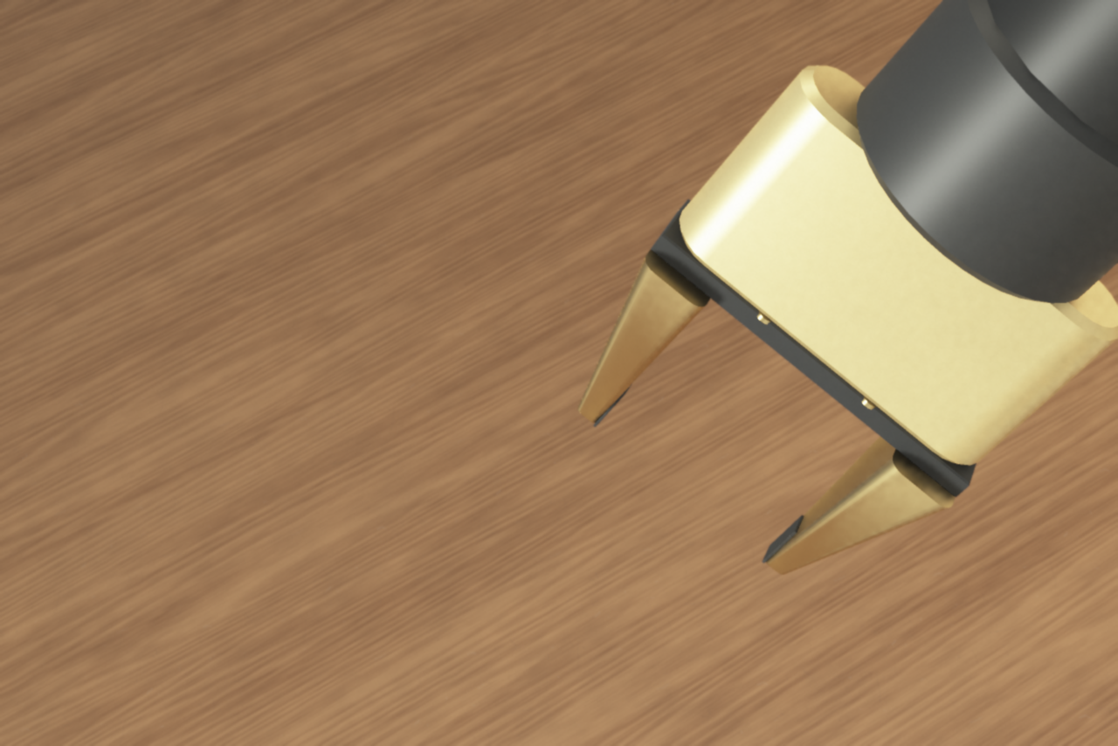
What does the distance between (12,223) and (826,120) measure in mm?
1895

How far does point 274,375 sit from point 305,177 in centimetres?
31.7

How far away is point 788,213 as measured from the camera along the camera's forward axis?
1.490 feet

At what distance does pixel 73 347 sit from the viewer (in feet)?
6.623

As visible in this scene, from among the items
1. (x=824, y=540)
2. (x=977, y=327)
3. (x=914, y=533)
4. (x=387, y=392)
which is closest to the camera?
(x=977, y=327)

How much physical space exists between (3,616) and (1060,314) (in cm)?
148.8

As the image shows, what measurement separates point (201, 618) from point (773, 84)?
87.6cm

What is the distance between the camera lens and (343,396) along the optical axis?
1.886 metres

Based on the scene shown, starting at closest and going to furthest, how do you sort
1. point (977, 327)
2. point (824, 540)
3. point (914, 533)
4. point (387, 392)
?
point (977, 327), point (824, 540), point (914, 533), point (387, 392)

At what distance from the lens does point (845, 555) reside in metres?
1.627

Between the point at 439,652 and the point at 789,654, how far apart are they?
11.91 inches

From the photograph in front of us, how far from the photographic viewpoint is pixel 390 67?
2272 millimetres

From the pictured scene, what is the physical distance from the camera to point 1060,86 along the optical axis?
0.395m

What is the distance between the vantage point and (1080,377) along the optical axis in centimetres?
171.8

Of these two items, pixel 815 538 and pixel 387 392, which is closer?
pixel 815 538

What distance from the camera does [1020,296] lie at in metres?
0.426

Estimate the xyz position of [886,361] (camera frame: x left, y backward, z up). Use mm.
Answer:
(-81, -464, 3)

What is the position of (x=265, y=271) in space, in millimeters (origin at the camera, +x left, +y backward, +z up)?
(319, -2047, 110)

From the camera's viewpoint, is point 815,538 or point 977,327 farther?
point 815,538

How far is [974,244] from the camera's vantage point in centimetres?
41.6

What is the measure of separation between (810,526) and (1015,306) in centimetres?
9.0

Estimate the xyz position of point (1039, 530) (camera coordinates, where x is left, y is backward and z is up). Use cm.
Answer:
(-40.9, -160.6, -13.4)

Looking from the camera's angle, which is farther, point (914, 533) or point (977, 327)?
point (914, 533)
